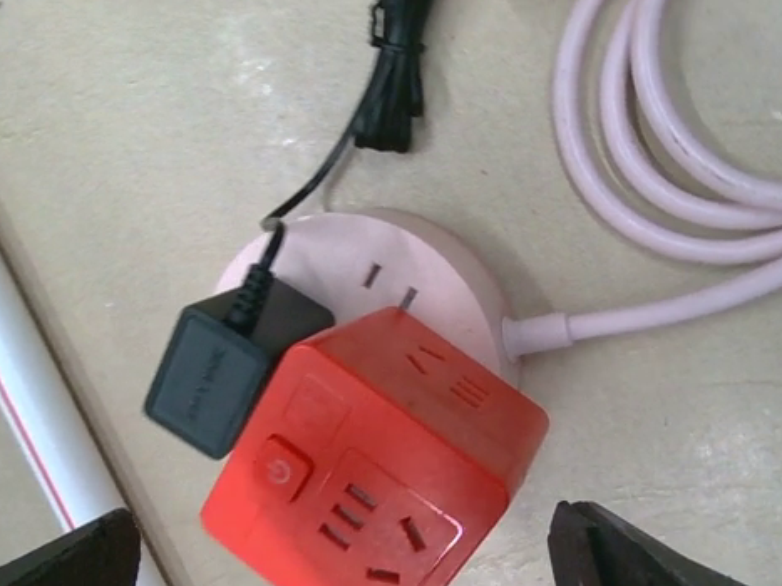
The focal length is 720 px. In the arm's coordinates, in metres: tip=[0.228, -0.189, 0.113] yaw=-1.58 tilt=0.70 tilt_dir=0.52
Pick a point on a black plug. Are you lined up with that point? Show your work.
Black plug: pixel (238, 330)
Where the gripper would land if it went straight down: (377, 498)
Offset right in the image ≈ -0.041 m
Offset up in the image ≈ 0.033 m
Image right, in the arm's axes = (cos(yaw), sin(yaw)) = (cos(-1.58), sin(-1.58)) = (-0.009, -1.000)
Image up, in the arm's axes = (-sin(yaw), cos(yaw)) = (1.000, -0.009)
Move = offset right × image right + offset up × image up = -0.041 × (-0.009, -1.000) + 0.033 × (1.000, -0.009) = (0.033, 0.041) m
Target = tip + move = (0.228, -0.189) + (0.033, 0.041) = (0.261, -0.148) m
Length of the move = √(0.033² + 0.041²) = 0.053 m
Lined up (within 0.02 m)? 0.053 ≥ 0.02, so no
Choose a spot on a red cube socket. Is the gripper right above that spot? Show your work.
Red cube socket: pixel (391, 439)
Where the gripper would land if it went straight down: (377, 498)
Offset right in the image ≈ 0.003 m
Offset up in the image ≈ 0.014 m
Image right, in the arm's axes = (cos(yaw), sin(yaw)) = (cos(-1.58), sin(-1.58)) = (-0.009, -1.000)
Image up, in the arm's axes = (-sin(yaw), cos(yaw)) = (1.000, -0.009)
Move = offset right × image right + offset up × image up = 0.003 × (-0.009, -1.000) + 0.014 × (1.000, -0.009) = (0.014, -0.003) m
Target = tip + move = (0.228, -0.189) + (0.014, -0.003) = (0.242, -0.192) m
Length of the move = √(0.014² + (-0.003)²) = 0.014 m
Lined up (within 0.02 m)? 0.014 < 0.02, so yes
